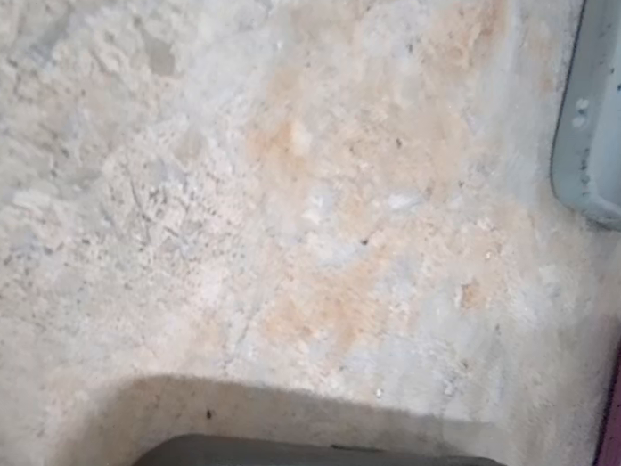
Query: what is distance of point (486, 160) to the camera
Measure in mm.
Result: 175 millimetres
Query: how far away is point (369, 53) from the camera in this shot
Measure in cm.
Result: 13.2 centimetres
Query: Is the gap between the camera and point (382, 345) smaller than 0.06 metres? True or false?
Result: false
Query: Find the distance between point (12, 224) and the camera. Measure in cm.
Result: 7.4 centimetres
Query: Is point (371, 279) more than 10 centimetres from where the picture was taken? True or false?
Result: true
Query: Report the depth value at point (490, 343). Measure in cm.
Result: 18.8 centimetres
